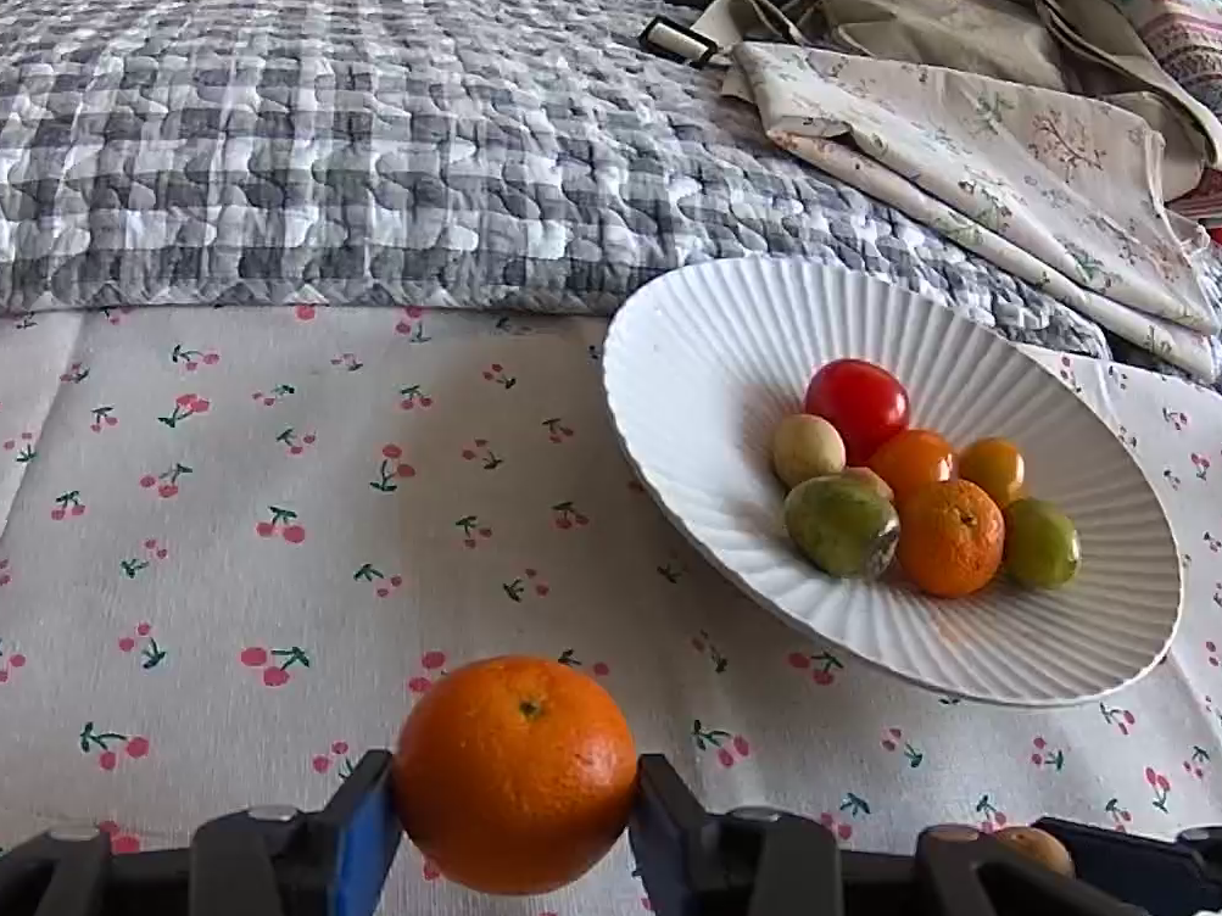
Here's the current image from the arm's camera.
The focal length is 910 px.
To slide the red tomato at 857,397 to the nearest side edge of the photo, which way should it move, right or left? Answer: Right.
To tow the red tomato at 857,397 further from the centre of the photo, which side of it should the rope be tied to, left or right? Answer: Right.
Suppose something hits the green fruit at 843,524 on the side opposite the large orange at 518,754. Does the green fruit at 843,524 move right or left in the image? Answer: Left.
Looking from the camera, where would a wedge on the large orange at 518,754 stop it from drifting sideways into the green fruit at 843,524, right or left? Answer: Right.
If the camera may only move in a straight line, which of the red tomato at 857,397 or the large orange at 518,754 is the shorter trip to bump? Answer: The large orange.
